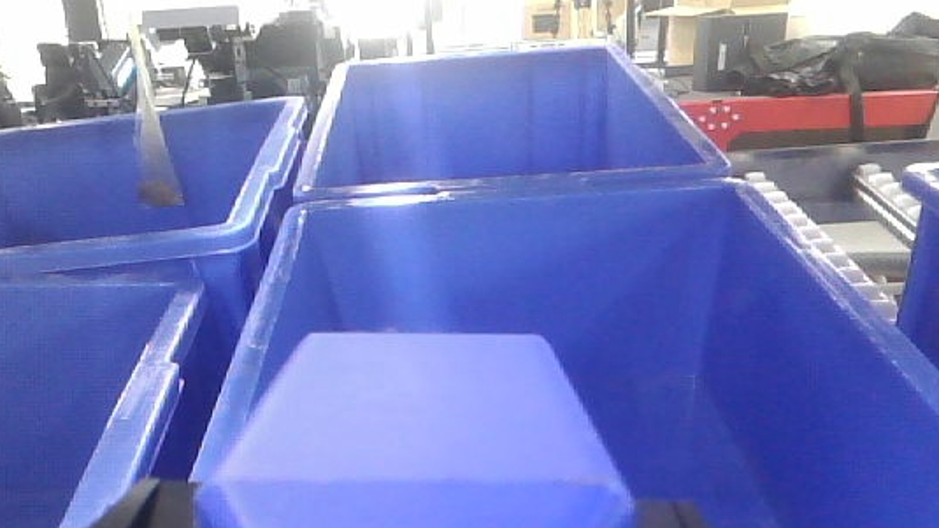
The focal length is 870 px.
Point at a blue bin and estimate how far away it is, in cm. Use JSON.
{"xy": [434, 123], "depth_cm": 108.1}
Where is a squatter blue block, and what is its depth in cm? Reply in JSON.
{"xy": [418, 513], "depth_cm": 7.8}
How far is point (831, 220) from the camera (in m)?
1.11
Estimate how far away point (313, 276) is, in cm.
63.4
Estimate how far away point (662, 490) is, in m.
0.60
